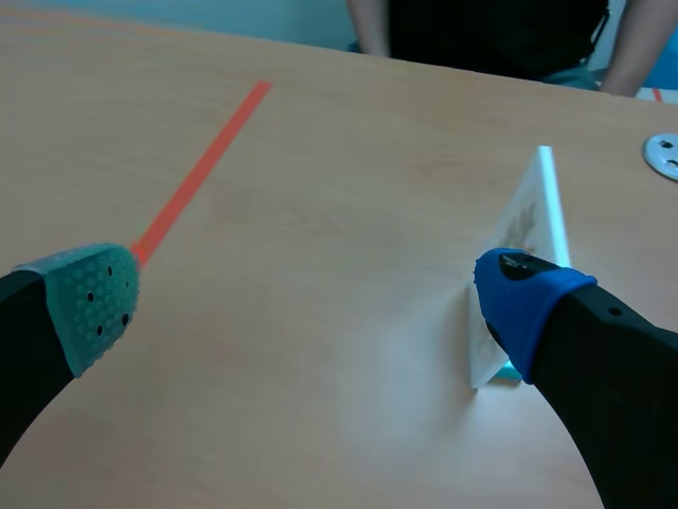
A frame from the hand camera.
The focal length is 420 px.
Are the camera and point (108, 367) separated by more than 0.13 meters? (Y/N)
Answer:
Y.
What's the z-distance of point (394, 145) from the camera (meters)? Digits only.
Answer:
0.457
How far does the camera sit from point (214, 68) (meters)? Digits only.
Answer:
0.542
